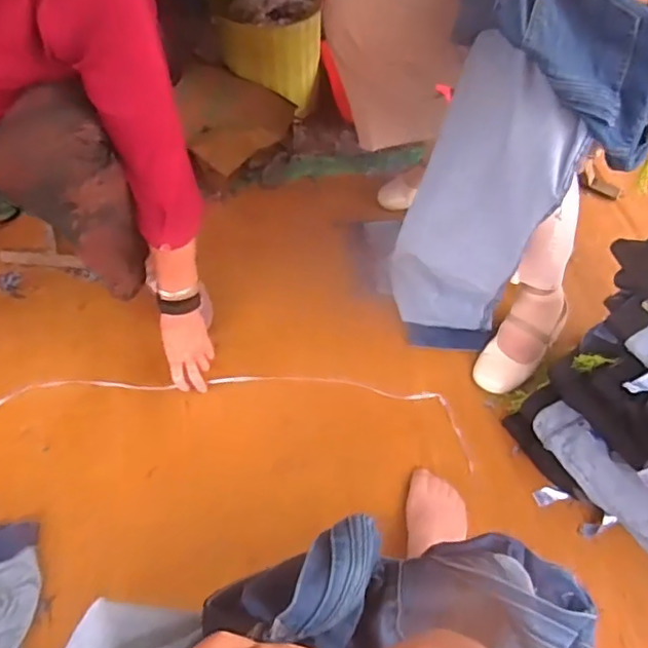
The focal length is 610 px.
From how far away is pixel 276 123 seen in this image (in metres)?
1.438

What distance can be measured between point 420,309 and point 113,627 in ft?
2.525

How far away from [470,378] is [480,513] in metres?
0.243

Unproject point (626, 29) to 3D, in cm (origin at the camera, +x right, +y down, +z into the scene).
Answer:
(37.3, -36.1, 72.6)

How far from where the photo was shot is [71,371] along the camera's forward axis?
1.134 meters

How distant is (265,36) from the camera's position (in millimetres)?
1377

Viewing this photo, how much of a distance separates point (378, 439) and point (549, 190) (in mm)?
492

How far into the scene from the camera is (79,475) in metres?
0.996

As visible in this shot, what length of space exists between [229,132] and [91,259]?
24.23 inches

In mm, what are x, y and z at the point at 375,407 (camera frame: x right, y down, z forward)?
(93, 147, 1072)

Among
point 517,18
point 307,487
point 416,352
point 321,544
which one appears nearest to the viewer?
point 321,544

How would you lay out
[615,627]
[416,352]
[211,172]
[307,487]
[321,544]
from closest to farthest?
[321,544] < [615,627] < [307,487] < [416,352] < [211,172]

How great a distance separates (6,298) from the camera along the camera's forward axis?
1.227 meters

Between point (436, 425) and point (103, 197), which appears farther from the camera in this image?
point (436, 425)

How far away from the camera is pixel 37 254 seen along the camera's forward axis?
127.8 centimetres

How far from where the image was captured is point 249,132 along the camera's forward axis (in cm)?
142.6

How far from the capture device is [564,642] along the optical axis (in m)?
0.370

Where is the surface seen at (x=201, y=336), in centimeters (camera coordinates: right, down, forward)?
(-20.0, 2.2, 106.6)

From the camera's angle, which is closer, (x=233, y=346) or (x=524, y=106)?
(x=524, y=106)

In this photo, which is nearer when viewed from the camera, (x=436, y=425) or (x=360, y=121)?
(x=436, y=425)

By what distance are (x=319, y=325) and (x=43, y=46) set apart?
61.2cm

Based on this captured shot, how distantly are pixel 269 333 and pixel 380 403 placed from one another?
0.254m

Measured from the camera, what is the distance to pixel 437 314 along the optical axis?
1.125 meters
